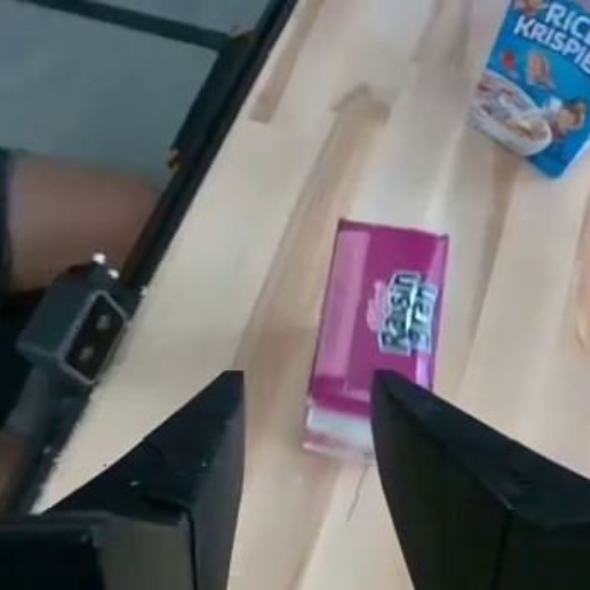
Query: Distance from the end of the fingers to the small blue cardboard cereal box at (577, 45), please. Measure in millimeters. No need to be exact. Digits only.
Result: 271
Query: Distance from the end of the fingers to the pink Raisin Bran box at (383, 292), please. Measure in millimeters. No need to be exact. Digits only.
Result: 89
